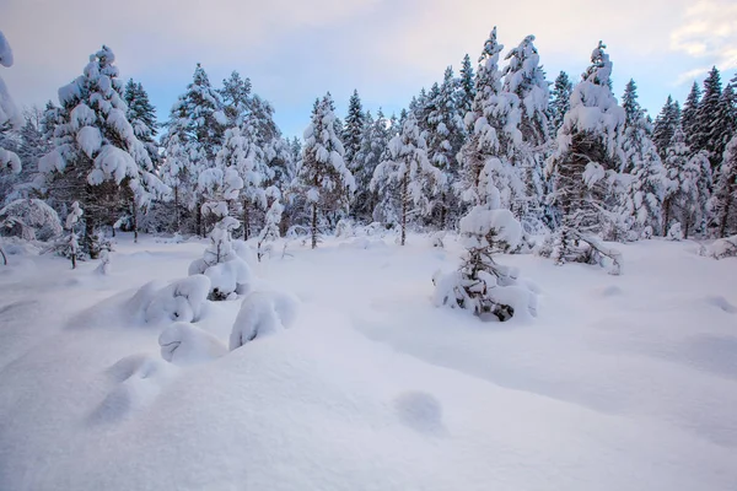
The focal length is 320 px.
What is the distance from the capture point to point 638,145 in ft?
97.7

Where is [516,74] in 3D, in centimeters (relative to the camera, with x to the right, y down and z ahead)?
(713, -826, 1554)

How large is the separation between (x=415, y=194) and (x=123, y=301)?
64.4 feet

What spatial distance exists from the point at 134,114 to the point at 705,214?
171ft

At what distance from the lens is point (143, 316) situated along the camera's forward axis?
5961 mm

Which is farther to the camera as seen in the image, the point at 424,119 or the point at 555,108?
the point at 555,108

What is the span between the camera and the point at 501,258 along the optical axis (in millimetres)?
16078

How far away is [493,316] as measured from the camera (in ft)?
25.9

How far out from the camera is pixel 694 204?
27234 mm

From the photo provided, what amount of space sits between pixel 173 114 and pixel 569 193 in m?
28.5

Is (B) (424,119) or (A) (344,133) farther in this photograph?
(A) (344,133)

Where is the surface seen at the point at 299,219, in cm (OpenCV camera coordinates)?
(-713, -271, 3312)

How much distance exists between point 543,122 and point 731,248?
9.63m

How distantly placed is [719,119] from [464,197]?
3087 centimetres

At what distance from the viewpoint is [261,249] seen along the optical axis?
1723 centimetres

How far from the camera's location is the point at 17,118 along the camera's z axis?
238 inches

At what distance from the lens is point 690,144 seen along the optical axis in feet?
98.9

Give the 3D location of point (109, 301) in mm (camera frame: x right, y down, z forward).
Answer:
(-5031, 1087, 6273)

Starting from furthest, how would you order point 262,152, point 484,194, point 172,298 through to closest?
point 262,152 → point 484,194 → point 172,298

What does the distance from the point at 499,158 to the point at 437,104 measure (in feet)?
41.9

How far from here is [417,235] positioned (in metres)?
26.2

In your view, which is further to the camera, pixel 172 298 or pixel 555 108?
pixel 555 108

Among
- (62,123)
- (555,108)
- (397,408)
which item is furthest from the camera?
(555,108)
